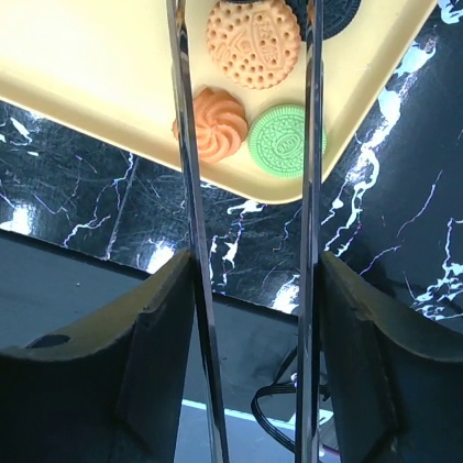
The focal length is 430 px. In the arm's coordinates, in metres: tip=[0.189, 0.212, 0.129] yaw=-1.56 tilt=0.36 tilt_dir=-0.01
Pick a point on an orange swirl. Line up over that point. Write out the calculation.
Orange swirl: pixel (219, 113)
Going straight down, the gripper lands at: (255, 143)
Error right in the image ≈ -0.019 m
Error up in the image ≈ 0.019 m
Image right, in the arm's axes = (cos(yaw), sin(yaw)) = (cos(-1.56), sin(-1.56)) = (0.011, -1.000)
Image up, in the arm's axes = (-sin(yaw), cos(yaw)) = (1.000, 0.011)
Move = error right × image right + error up × image up = -0.019 × (0.011, -1.000) + 0.019 × (1.000, 0.011) = (0.019, 0.019) m
Goal = tip + move = (0.189, 0.212) + (0.019, 0.019) = (0.208, 0.231) m
Distance to move = √(0.019² + 0.019²) = 0.027 m
Lined up before moving (within 0.02 m)? 0.027 ≥ 0.02, so no
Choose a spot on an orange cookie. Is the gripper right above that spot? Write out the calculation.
Orange cookie: pixel (253, 36)
Going straight down, the gripper lands at: (255, 143)
Error right in the image ≈ 0.001 m
Error up in the image ≈ 0.059 m
Image right, in the arm's axes = (cos(yaw), sin(yaw)) = (cos(-1.56), sin(-1.56)) = (0.011, -1.000)
Image up, in the arm's axes = (-sin(yaw), cos(yaw)) = (1.000, 0.011)
Move = error right × image right + error up × image up = 0.001 × (0.011, -1.000) + 0.059 × (1.000, 0.011) = (0.059, 0.000) m
Goal = tip + move = (0.189, 0.212) + (0.059, 0.000) = (0.248, 0.212) m
Distance to move = √(0.059² + 0.000²) = 0.059 m
Lined up (within 0.02 m)? 0.059 ≥ 0.02, so no
